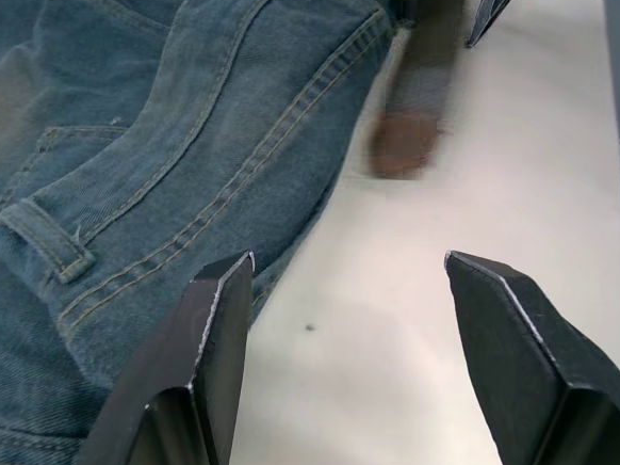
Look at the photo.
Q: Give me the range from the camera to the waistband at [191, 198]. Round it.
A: That's 17cm.
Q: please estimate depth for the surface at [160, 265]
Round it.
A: About 15cm from the camera.
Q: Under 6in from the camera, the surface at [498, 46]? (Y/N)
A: N
